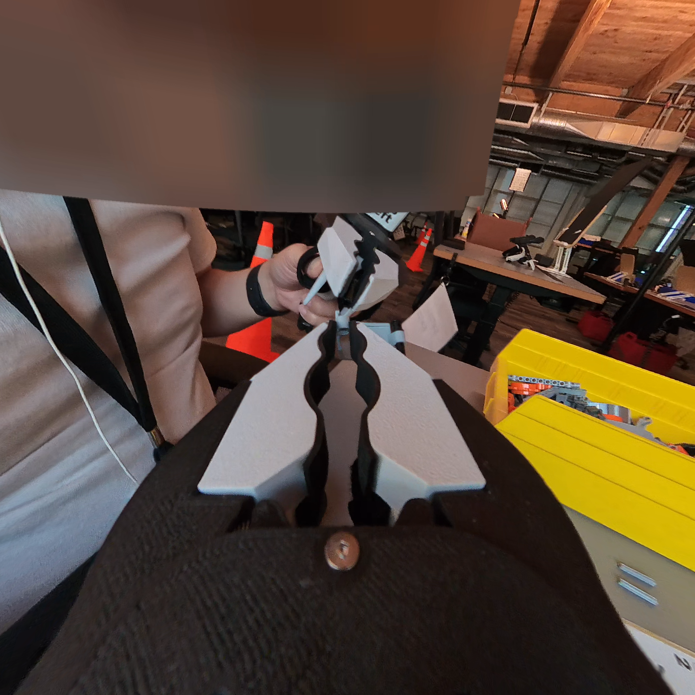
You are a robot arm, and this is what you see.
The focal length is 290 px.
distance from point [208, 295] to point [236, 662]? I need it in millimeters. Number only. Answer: 387
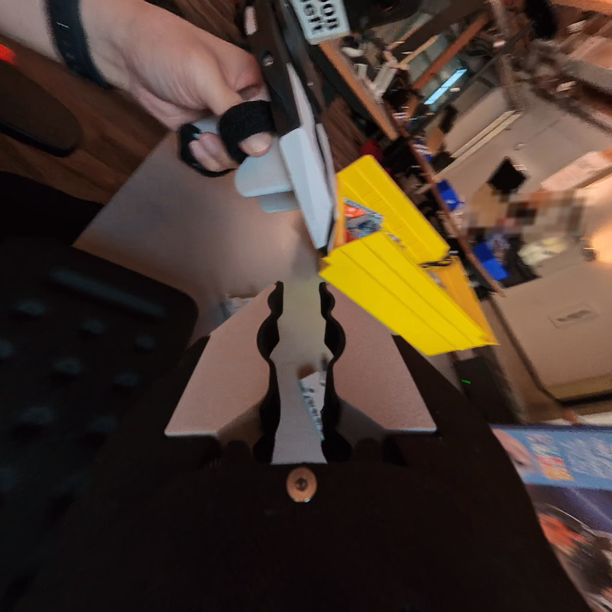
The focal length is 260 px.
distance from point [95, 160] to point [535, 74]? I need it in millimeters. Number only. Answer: 7283
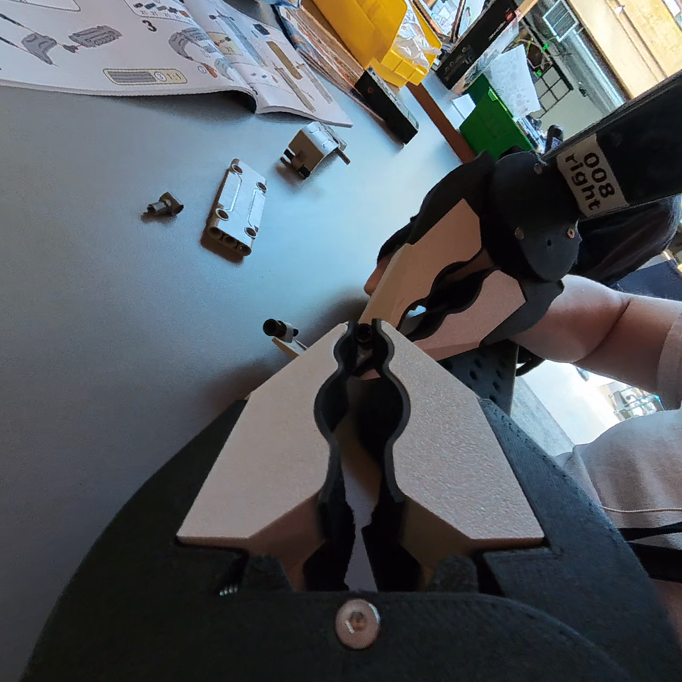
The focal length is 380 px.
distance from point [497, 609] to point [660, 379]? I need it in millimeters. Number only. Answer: 400
